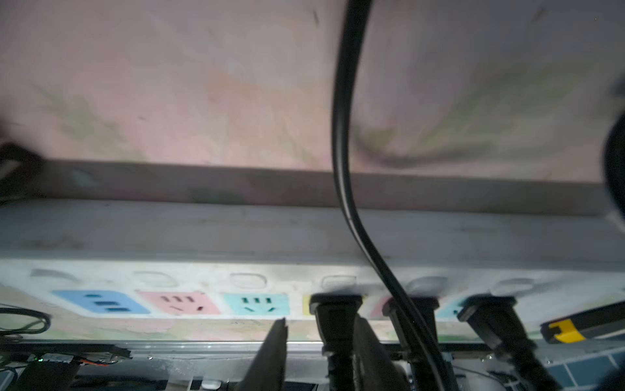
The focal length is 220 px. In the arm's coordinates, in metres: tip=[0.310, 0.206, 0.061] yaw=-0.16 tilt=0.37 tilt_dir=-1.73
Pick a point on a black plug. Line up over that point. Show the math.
Black plug: at (334, 308)
Where the gripper would land: (315, 290)
Offset right in the picture ≈ 0.010 m
Offset up in the picture ≈ -0.011 m
Picture right, in the arm's axes = (cos(yaw), sin(yaw)) = (cos(-0.16), sin(-0.16)) = (0.987, -0.159)
Picture up, in the arm's axes = (-sin(yaw), cos(yaw)) = (0.159, 0.987)
Move = offset right × picture right + offset up × picture up = 0.010 × (0.987, -0.159) + (-0.011) × (0.159, 0.987) = (0.008, -0.012) m
Goal = tip + move = (0.310, 0.206) + (0.008, -0.012) = (0.318, 0.194) m
Distance to move = √(0.008² + (-0.012)²) = 0.014 m
Already lined up (within 0.02 m)? 0.014 < 0.02, so yes
